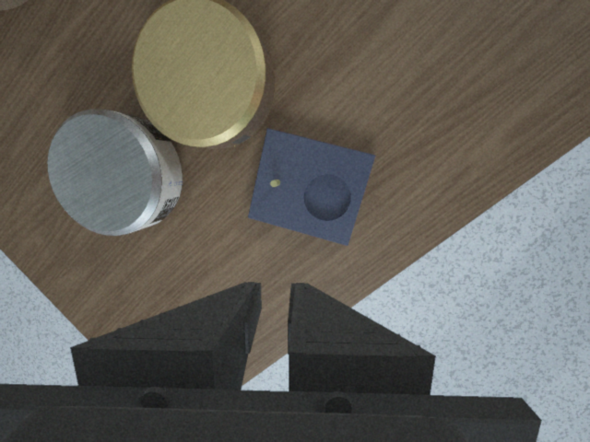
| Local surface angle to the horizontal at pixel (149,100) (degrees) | 0 |
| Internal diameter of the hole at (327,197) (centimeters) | 3.2 |
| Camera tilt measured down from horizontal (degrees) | 76 |
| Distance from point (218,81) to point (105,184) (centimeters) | 10.3 |
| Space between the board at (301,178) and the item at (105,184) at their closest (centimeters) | 5.6 |
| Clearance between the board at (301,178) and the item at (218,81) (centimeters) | 0.5 |
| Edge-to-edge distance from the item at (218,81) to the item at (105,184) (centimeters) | 0.9 |
